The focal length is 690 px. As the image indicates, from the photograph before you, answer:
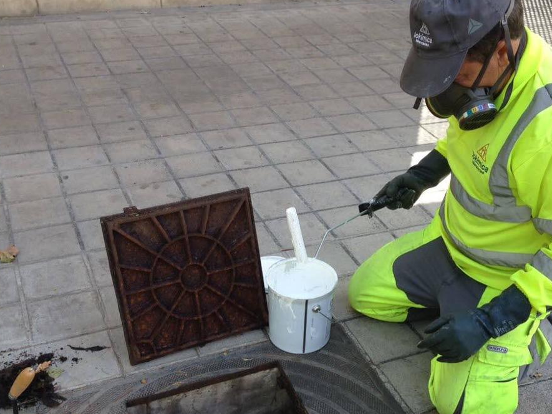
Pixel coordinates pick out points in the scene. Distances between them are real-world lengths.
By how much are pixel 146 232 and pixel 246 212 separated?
0.48 meters

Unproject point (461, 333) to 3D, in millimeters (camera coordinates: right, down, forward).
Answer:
(705, 484, 2583)

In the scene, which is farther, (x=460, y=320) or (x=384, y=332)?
(x=384, y=332)

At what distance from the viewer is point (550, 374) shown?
10.3ft

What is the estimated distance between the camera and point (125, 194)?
4405 mm

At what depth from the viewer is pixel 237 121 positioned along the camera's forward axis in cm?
544

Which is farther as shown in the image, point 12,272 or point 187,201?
point 12,272

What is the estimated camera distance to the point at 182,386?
2964 mm

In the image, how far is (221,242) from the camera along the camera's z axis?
3.16 meters

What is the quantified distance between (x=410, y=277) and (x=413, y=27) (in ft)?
4.27

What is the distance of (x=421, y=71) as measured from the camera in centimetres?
249

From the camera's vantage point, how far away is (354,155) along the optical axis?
505cm

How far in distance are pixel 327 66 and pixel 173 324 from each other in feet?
13.6

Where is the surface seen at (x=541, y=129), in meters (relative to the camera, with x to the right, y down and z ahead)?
(0.96, -0.28, 2.45)

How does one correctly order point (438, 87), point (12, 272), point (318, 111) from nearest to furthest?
point (438, 87)
point (12, 272)
point (318, 111)

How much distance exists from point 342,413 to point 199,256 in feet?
3.08

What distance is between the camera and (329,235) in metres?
4.09

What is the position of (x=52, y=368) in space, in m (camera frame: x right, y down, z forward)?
(-0.99, 0.71, 3.09)

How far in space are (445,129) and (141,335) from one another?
3345mm

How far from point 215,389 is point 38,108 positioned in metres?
3.41

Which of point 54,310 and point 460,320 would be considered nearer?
point 460,320

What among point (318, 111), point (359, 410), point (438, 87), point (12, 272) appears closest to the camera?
point (438, 87)

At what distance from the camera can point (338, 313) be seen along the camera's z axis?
3.49 meters
